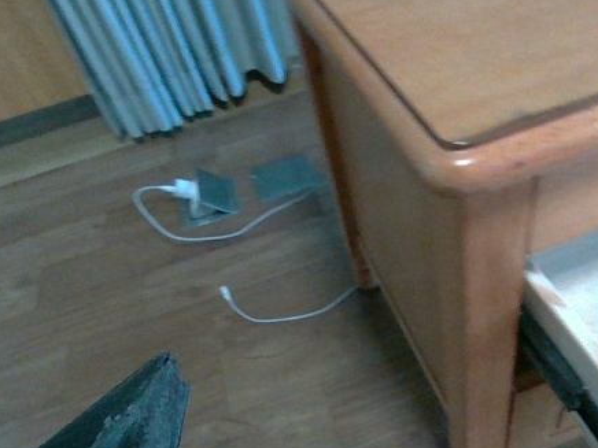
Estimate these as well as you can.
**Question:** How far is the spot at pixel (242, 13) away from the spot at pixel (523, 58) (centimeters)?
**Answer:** As the crow flies, the spot at pixel (242, 13) to the spot at pixel (523, 58) is 117 centimeters.

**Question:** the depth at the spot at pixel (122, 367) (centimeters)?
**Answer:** Judging by eye, the spot at pixel (122, 367) is 88 centimeters from the camera.

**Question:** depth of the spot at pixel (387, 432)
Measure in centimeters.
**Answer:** The spot at pixel (387, 432) is at a depth of 68 centimeters.

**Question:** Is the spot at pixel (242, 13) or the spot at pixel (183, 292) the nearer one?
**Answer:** Of the spot at pixel (242, 13) and the spot at pixel (183, 292), the one in front from the camera's view is the spot at pixel (183, 292).

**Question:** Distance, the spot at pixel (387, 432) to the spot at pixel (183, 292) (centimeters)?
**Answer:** The distance of the spot at pixel (387, 432) from the spot at pixel (183, 292) is about 45 centimeters.

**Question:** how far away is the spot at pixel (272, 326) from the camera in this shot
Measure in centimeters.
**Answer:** The camera sees the spot at pixel (272, 326) at a depth of 87 centimeters.

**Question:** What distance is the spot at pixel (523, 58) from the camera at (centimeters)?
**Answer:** Along the camera's viewing axis, the spot at pixel (523, 58) is 27 centimeters out.

